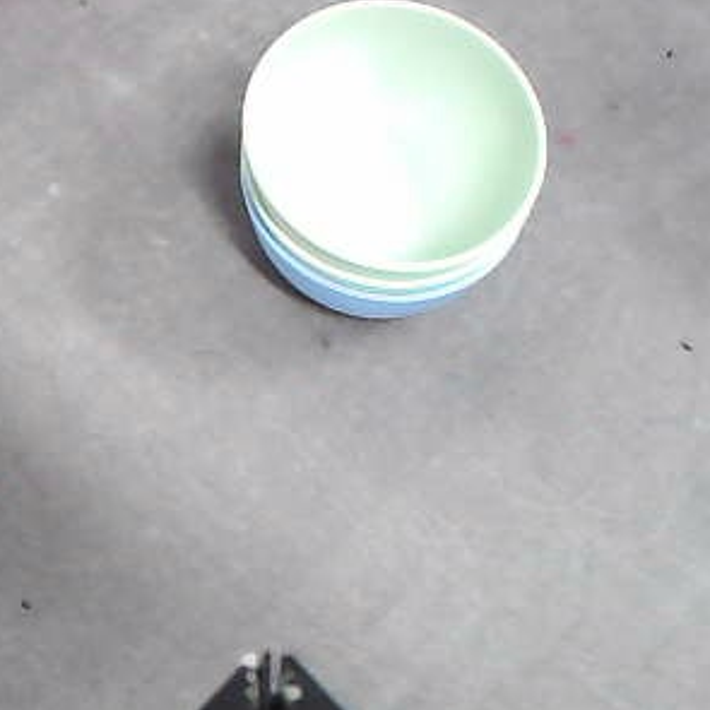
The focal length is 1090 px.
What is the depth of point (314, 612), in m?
0.494
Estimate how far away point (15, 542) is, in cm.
49.7
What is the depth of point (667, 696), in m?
0.491
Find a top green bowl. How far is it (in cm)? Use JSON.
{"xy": [393, 133], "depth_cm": 58.9}
